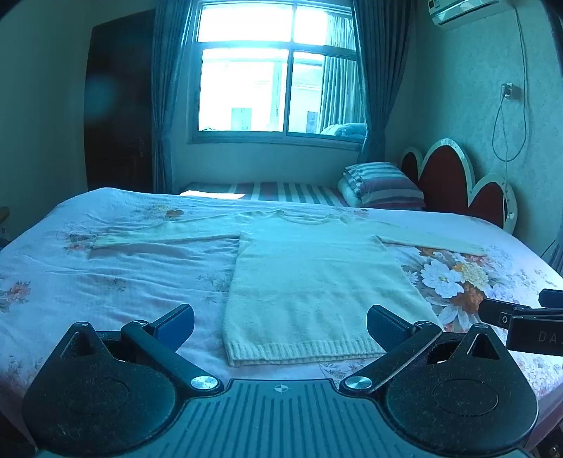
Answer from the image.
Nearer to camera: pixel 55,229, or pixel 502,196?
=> Pixel 55,229
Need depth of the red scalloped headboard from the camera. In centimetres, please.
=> 155.4 cm
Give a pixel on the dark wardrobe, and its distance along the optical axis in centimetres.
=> 115,106, 197.3 cm
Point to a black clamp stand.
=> I don't see any black clamp stand in this image.
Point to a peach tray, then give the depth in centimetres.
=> I can't spot any peach tray.
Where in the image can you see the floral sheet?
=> 454,278
